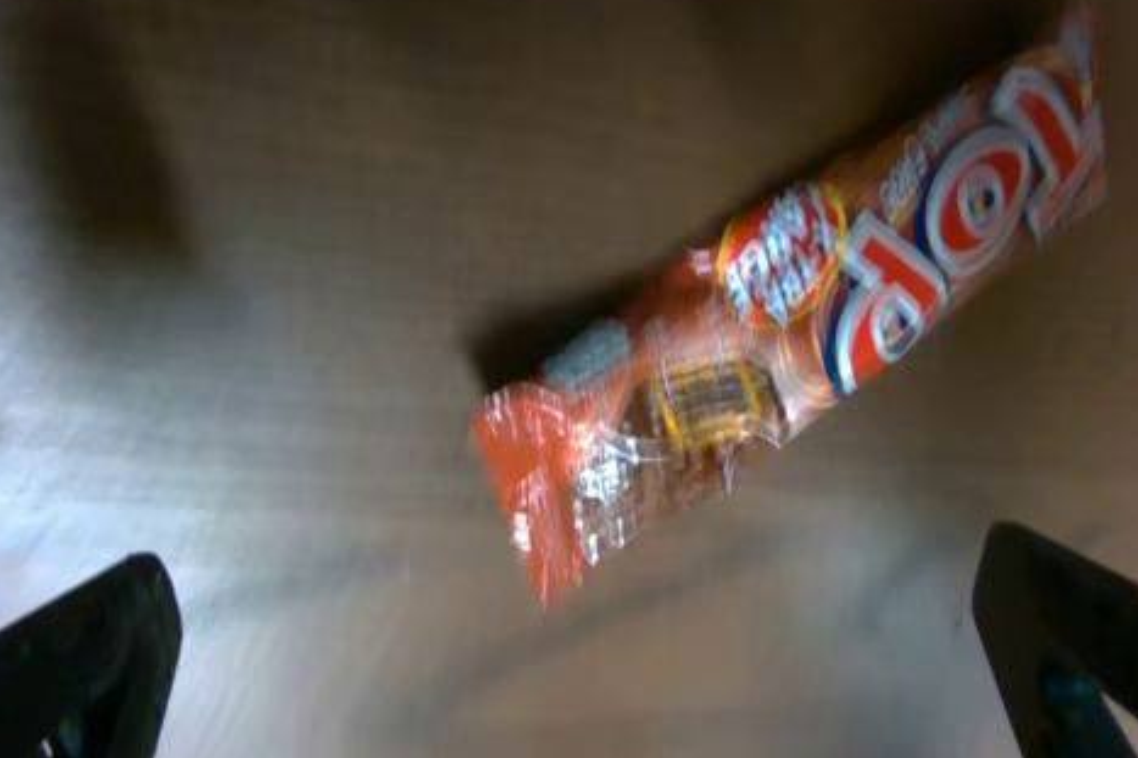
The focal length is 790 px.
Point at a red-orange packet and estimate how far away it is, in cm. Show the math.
Pixel: (790, 308)
Edges: (507, 517), (1093, 89)
Size in pixels = √((1093 - 507)² + (517 - 89)²) = 726 px
True size ≈ 15.9 cm
Depth = focal length × true size / size in pixels = 790 × 15.9 / 726 = 17.3 cm
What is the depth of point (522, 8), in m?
0.140
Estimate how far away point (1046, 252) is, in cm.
22.1
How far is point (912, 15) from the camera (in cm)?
17.5
